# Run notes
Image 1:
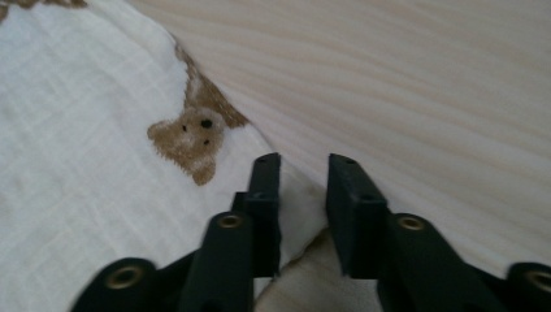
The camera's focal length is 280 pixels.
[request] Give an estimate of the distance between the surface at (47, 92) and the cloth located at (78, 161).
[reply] 49mm.
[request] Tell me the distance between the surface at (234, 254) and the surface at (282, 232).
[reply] 46mm.
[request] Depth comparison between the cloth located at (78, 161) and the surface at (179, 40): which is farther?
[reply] The surface at (179, 40).
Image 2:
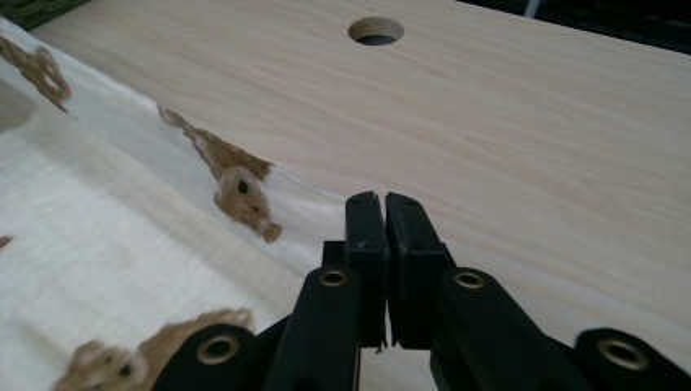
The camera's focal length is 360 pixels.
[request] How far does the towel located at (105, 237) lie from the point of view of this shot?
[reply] 200mm.
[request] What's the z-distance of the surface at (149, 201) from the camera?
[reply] 214mm.
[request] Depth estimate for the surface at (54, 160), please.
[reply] 238mm.
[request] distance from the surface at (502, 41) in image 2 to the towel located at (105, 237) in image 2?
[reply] 322mm.
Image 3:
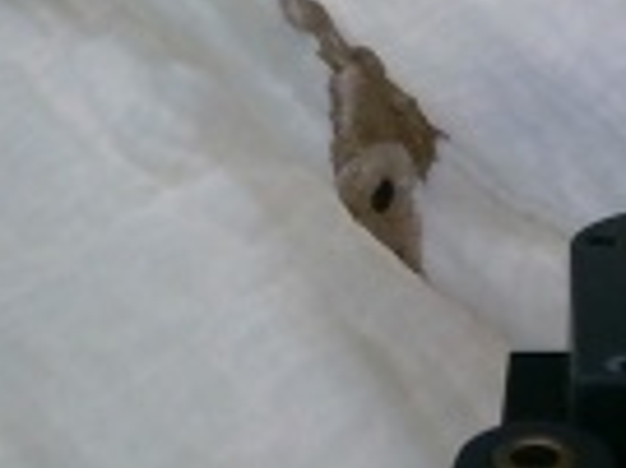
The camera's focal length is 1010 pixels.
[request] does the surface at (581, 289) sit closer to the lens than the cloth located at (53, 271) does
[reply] Yes.
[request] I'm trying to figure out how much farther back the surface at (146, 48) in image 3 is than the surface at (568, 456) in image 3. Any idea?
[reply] 172mm.
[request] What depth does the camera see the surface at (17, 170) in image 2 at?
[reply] 235mm.
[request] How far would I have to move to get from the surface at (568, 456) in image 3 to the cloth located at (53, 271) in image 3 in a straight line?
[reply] 156mm.
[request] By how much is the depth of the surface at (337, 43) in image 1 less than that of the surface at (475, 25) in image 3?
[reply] 59mm.
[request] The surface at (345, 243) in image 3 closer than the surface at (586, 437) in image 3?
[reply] No.
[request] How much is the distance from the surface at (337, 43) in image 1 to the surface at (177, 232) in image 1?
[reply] 127mm.
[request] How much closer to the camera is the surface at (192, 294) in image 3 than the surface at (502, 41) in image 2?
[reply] 93mm.
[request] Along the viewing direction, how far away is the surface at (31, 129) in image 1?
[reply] 136mm.
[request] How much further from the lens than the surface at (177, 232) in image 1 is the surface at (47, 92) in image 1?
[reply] 31mm.
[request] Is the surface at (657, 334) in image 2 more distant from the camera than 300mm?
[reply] No.
